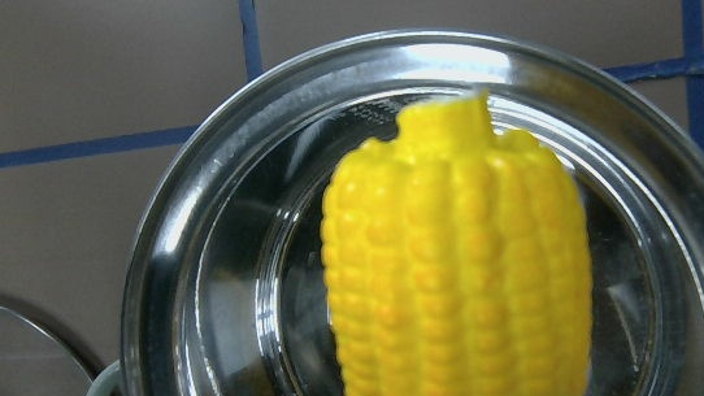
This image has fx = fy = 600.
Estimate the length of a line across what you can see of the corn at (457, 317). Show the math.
Real span: about 5.2 cm
Opposite edges: (331, 317), (590, 317)
Span in the image = 590 - 331 = 259 px
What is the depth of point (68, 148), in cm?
39.4
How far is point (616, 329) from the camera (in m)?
0.287
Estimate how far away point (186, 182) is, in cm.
22.8
